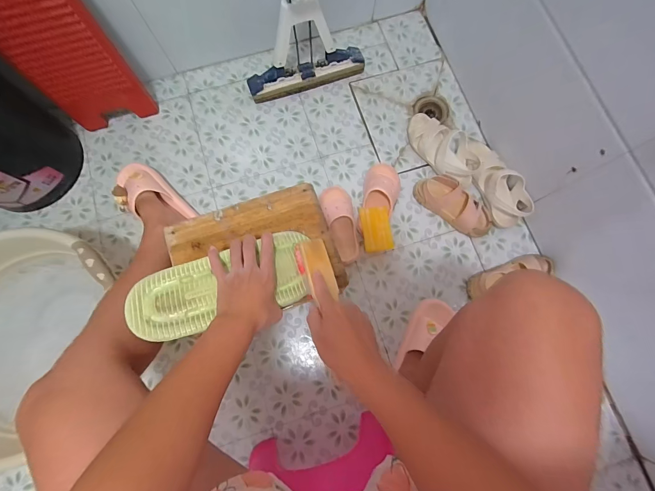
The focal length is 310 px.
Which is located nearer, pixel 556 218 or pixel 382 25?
pixel 556 218

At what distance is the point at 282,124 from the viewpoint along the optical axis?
870 millimetres

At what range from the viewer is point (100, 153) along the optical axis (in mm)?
832

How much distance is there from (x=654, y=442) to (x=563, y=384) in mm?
625

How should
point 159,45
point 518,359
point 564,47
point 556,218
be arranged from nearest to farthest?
point 518,359 → point 564,47 → point 556,218 → point 159,45

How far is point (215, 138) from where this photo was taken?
2.794 ft

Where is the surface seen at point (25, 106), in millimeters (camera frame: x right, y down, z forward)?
(-674, -310, 683)

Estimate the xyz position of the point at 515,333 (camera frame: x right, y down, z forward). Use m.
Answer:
(0.200, 0.094, 0.325)

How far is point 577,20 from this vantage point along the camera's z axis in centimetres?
57.7

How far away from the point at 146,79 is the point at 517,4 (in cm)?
96.4

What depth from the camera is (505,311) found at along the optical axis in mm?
341

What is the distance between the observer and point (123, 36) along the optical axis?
2.513ft

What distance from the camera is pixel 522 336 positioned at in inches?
12.64

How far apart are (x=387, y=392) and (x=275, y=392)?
48.6cm

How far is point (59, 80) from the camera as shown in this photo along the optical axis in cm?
70.1

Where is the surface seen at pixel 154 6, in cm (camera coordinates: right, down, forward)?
(-42.1, -58.1, 74.4)

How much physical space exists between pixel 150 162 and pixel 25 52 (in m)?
0.30

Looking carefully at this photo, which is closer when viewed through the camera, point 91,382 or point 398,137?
point 91,382

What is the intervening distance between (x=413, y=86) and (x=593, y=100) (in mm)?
473

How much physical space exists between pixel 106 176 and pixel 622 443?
1435 mm

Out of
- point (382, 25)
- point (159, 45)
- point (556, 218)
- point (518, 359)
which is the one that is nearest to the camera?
point (518, 359)

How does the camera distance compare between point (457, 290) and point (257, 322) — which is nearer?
point (257, 322)

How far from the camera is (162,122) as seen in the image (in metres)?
0.86
